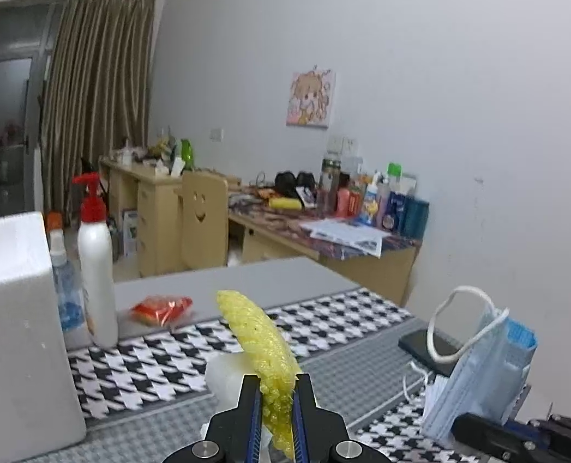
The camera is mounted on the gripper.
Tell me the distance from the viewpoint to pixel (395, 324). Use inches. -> About 20.2 inches
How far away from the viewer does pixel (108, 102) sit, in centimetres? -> About 315.1 centimetres
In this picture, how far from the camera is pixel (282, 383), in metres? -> About 0.104 metres
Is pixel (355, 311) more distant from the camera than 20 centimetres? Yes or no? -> Yes
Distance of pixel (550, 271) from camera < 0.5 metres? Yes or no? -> No
